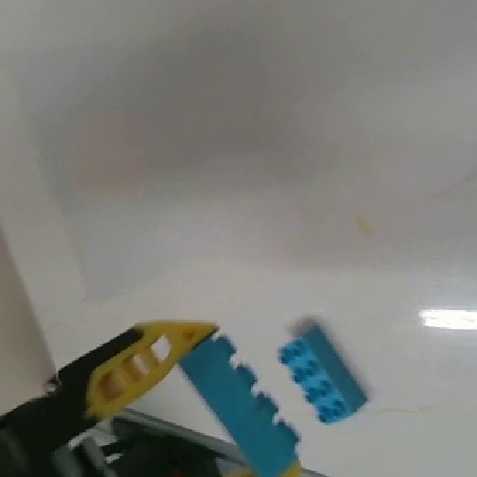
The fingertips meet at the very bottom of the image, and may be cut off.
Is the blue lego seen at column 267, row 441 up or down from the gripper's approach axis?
down
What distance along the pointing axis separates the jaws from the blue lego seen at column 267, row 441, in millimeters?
106
